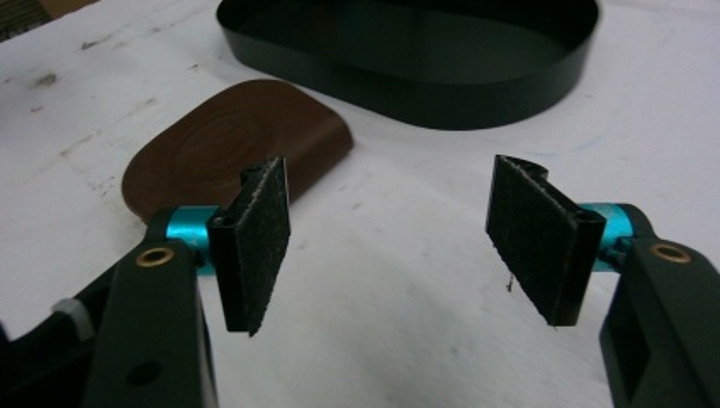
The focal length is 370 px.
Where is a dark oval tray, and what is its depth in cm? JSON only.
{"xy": [469, 63], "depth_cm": 24.7}
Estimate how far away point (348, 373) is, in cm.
13.3
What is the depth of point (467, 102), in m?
0.193
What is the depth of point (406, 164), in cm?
19.7
